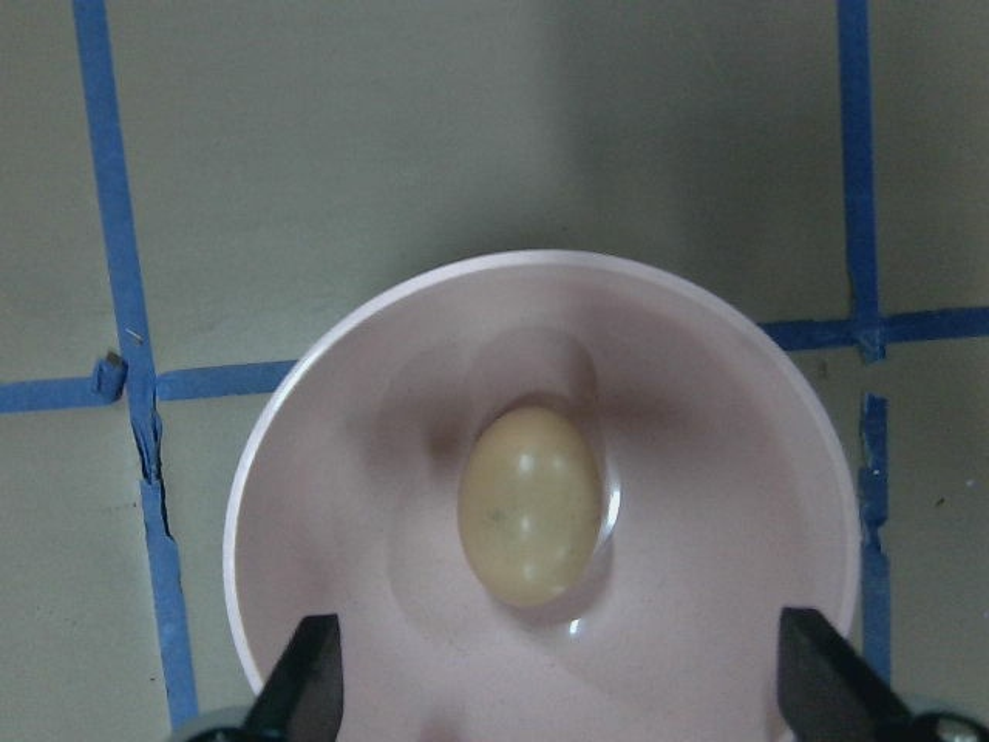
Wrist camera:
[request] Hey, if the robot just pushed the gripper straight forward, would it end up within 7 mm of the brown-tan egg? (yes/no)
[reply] No
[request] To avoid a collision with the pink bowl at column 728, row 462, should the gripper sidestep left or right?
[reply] left
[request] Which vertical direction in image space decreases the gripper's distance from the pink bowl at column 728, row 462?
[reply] up
